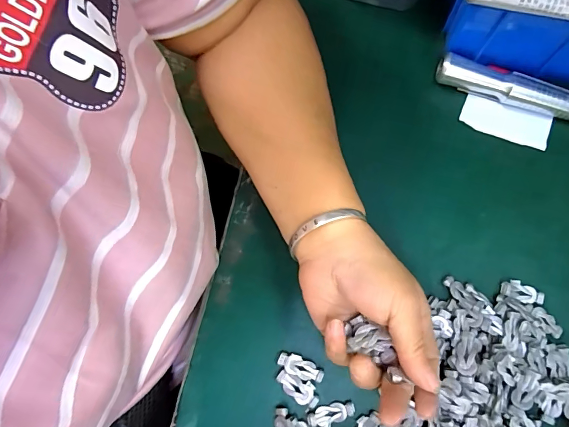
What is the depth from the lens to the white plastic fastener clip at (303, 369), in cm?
28.5
